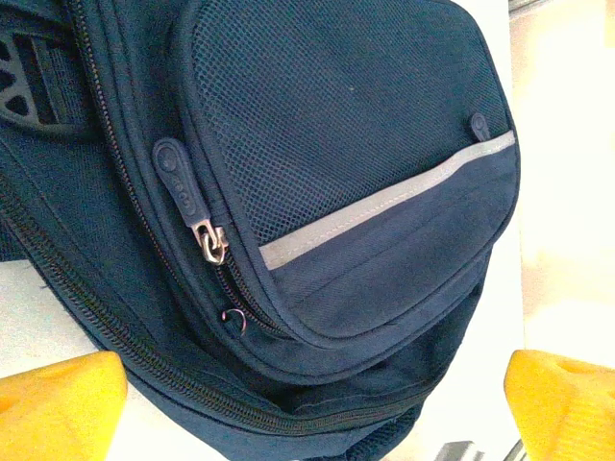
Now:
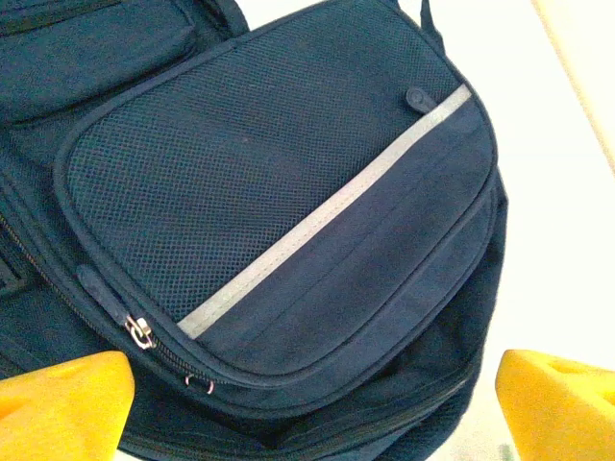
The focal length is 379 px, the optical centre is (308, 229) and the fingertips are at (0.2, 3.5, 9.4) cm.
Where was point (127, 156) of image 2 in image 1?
[252, 46]
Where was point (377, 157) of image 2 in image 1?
[438, 163]
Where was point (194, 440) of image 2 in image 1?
[217, 382]
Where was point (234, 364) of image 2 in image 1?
[295, 312]
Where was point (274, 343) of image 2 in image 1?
[329, 303]
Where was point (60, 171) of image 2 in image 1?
[190, 21]
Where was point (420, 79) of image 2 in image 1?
[483, 109]
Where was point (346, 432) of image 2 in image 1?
[344, 413]
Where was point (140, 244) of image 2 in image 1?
[244, 145]
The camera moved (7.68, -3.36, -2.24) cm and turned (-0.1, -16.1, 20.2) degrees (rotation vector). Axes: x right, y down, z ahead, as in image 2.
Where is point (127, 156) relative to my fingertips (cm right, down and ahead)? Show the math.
Same point in image 1: (252, 46)
Lens distortion: small
Corrected for the turn = (252, 46) rotated by (0.1, 16.1, -20.2) degrees = (298, 61)
Disparity in x = 298 - 127 = 171 px
Pixels from centre = 298 - 308 = -10 px
Depth = (focal length * move right - pixels from centre * move ahead) / disparity = (379 * 7.68 - (-10) * (-2.24)) / 171 = (2910.72 - 22.4) / 171 = 2888.32 / 171 = 16.9 cm
Right of the camera = (x - centre x) * depth / focal length = (127 - 308) * 16.9 / 379 = -8.1 cm
Down from the camera = (y - centre y) * depth / focal length = (156 - 229) * 16.9 / 379 = -3.3 cm
From the fingertips = (right, down, depth) - fingertips = (-8.1, -3.3, 16.9) - (0.2, 3.5, 9.4) = (-8.3, -6.8, 7.5) cm
If I closed now, would that point be between the fingertips? no
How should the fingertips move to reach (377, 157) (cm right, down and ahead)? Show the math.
Same point in image 1: (438, 163)
Lens distortion: small
Corrected for the turn = (438, 163) rotated by (0.1, 16.1, -20.2) degrees = (533, 86)
Disparity in x = 533 - 377 = 156 px
Pixels from centre = 533 - 308 = 225 px
Depth = (focal length * move right - pixels from centre * move ahead) / disparity = (379 * 7.68 - 225 * (-2.24)) / 156 = (2910.72 - (-504)) / 156 = 3414.72 / 156 = 21.9 cm
Right of the camera = (x - centre x) * depth / focal length = (377 - 308) * 21.9 / 379 = 4.0 cm
Down from the camera = (y - centre y) * depth / focal length = (157 - 229) * 21.9 / 379 = -4.2 cm
From the fingertips = (right, down, depth) - fingertips = (4.0, -4.2, 21.9) - (0.2, 3.5, 9.4) = (3.8, -7.7, 12.5) cm
If I closed now, would that point be between the fingertips? no
